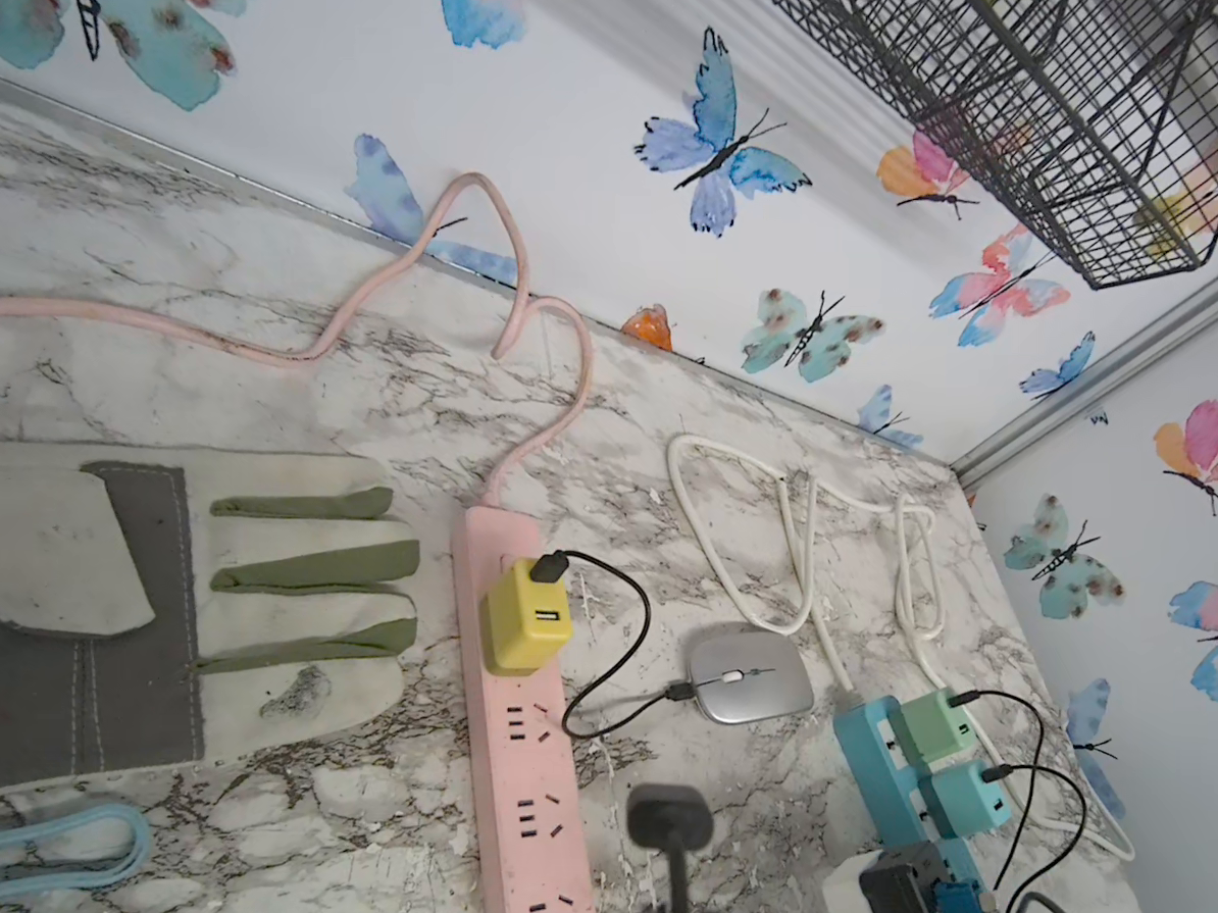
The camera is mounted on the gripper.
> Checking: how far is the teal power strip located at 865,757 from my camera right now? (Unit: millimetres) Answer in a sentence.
The teal power strip located at 865,757 has a depth from the camera of 499 millimeters.
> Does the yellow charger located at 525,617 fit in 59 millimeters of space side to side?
Yep.
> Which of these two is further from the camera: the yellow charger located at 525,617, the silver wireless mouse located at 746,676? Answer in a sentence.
Between the yellow charger located at 525,617 and the silver wireless mouse located at 746,676, the greater distance from the camera belongs to the silver wireless mouse.
